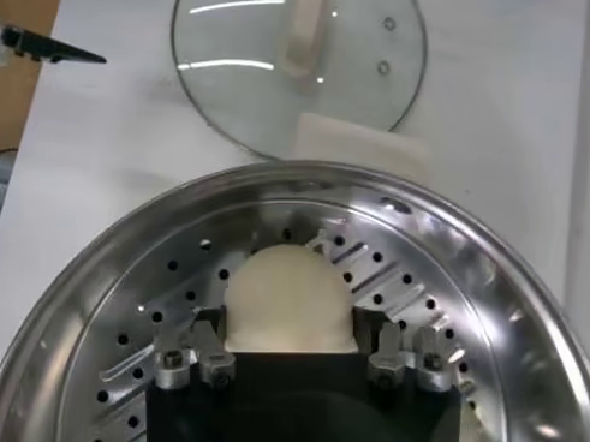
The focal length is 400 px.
Find the distance between the bun at (285, 298) and the camera. In cm, please. Number only.
=> 19.4
Find the distance between the spot at (583, 25) and the camera. In cm, please. Number only.
=> 51.0
Find the distance between the spot at (127, 118) and the camera. In cm, please. Number only.
=> 41.3
Find the distance between the spot at (564, 48) and the camera. In cm, please. Number only.
=> 50.4
Find the distance between the spot at (33, 346) and the camera. In cm, please. Number only.
=> 17.8
Find the distance between the spot at (256, 195) and the camera. In cm, please. Number only.
=> 23.2
